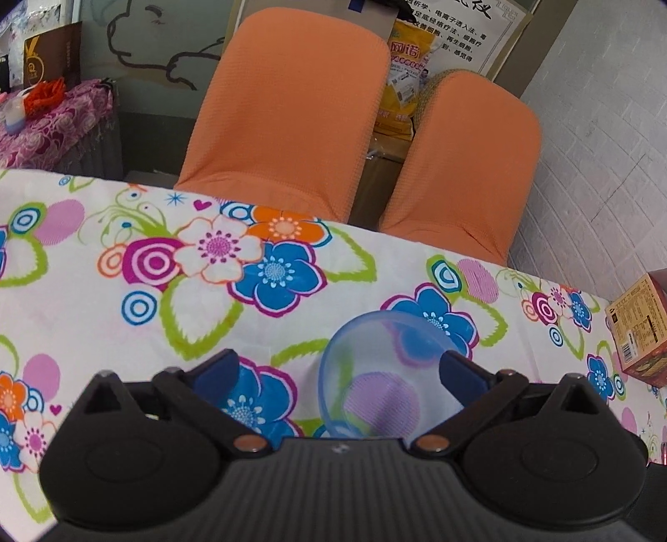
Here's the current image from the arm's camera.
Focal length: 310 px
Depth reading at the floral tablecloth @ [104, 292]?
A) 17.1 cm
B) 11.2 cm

A

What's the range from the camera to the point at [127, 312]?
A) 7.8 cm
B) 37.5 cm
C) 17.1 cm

C

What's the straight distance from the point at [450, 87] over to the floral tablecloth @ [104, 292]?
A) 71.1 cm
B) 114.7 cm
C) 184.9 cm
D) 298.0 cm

A

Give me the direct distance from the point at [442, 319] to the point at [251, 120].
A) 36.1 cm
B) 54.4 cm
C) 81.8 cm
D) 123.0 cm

B

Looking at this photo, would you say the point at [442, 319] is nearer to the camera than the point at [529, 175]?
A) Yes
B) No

A

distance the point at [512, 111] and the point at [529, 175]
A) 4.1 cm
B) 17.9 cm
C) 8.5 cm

B

